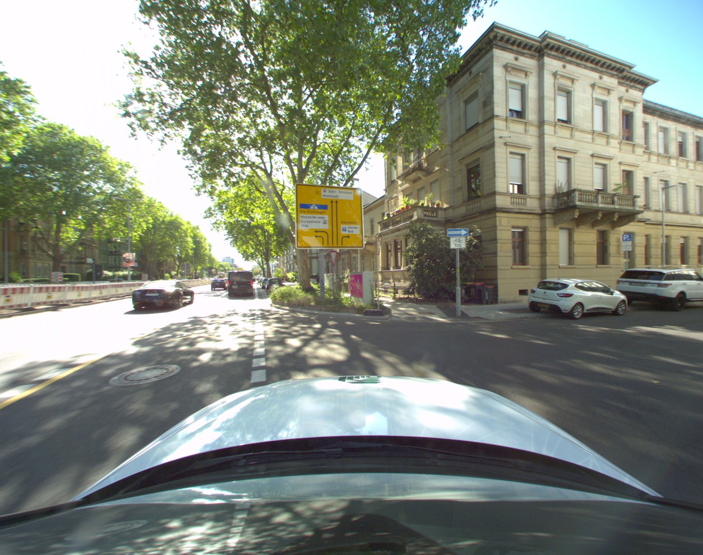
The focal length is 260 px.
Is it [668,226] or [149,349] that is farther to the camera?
[668,226]

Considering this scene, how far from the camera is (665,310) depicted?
11484 mm

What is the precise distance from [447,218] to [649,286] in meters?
9.56

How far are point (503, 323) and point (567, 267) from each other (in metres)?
8.83

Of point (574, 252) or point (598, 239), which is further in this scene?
point (598, 239)

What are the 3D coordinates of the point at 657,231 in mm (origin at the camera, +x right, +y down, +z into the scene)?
(20784, -3037, 18148)

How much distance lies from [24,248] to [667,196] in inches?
2974

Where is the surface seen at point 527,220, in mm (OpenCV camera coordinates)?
(9102, -2899, 14021)

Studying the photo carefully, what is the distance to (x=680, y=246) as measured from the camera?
62.2ft

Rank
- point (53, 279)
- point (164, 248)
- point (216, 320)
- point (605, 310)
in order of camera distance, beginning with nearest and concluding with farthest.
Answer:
1. point (216, 320)
2. point (605, 310)
3. point (53, 279)
4. point (164, 248)

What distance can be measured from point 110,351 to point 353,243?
32.0 feet

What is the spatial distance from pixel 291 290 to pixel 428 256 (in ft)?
26.5

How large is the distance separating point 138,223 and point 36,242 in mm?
16656

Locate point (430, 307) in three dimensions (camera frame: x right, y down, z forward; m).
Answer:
(3.48, 1.44, 12.35)

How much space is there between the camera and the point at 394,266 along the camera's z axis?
61.8 ft

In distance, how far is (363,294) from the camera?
11.5 metres

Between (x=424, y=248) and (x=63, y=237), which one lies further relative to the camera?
(x=63, y=237)

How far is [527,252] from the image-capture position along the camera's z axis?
1414 cm

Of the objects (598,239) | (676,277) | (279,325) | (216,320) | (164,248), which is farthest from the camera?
(164,248)

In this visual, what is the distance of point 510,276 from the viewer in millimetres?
13661

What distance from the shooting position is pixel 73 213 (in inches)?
1170

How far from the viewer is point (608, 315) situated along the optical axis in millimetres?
10446

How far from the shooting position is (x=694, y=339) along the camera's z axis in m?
6.30
